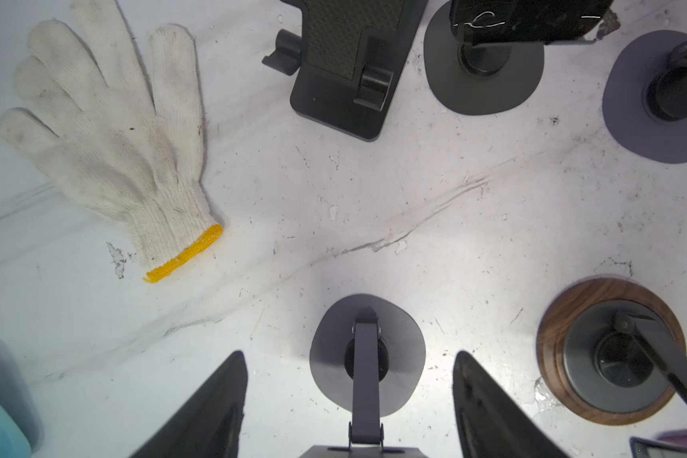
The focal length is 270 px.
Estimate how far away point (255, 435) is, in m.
0.207
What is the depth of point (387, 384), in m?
0.198
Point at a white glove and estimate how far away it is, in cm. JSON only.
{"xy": [117, 145], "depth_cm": 20.4}
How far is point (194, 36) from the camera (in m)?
0.206
